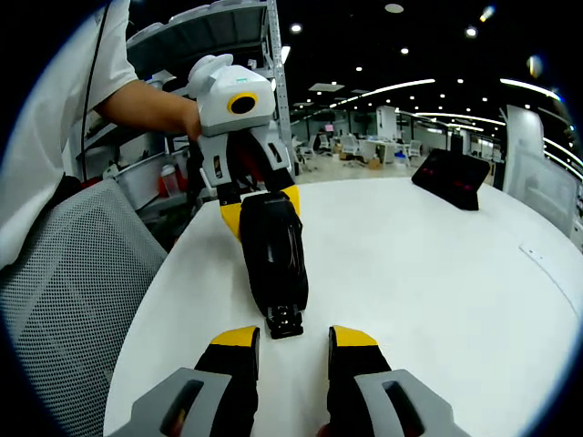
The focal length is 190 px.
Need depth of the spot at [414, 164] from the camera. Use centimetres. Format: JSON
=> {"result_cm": 387.2}
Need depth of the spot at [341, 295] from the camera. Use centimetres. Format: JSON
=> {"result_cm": 16.2}
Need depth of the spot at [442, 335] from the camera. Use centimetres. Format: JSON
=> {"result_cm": 10.2}
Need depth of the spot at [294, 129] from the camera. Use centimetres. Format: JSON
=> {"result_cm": 501.4}
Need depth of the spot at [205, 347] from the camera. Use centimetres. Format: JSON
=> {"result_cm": 11.9}
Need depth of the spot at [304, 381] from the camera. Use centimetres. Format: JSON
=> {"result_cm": 9.6}
